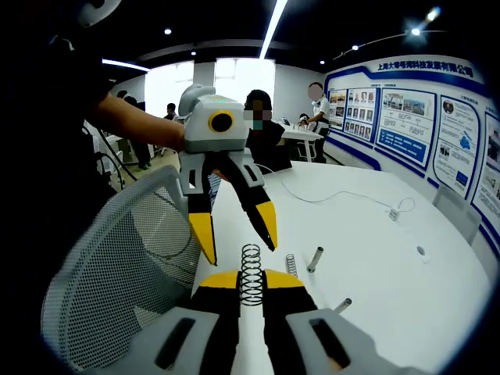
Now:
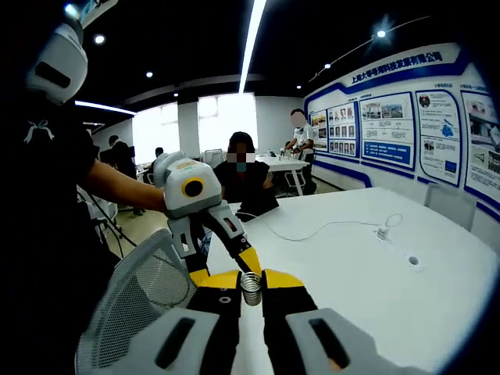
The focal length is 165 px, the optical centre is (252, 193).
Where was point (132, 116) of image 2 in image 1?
[145, 73]
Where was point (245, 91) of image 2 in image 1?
[266, 57]
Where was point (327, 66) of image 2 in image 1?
[355, 47]
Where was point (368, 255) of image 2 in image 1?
[379, 231]
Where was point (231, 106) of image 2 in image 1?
[250, 70]
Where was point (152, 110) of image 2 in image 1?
[167, 67]
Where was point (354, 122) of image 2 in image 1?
[373, 107]
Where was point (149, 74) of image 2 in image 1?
[168, 31]
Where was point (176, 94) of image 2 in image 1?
[193, 53]
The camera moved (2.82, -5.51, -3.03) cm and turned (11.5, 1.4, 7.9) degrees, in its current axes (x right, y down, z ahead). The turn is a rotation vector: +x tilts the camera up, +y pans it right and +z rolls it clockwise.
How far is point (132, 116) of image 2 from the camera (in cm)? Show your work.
In image 1: (145, 73)
Lens distortion: too large to triangulate
Estimated depth ≈ 385.2 cm
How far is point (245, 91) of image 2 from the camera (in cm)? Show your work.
In image 1: (266, 57)
Lens distortion: too large to triangulate
Estimated depth ≈ 415.2 cm
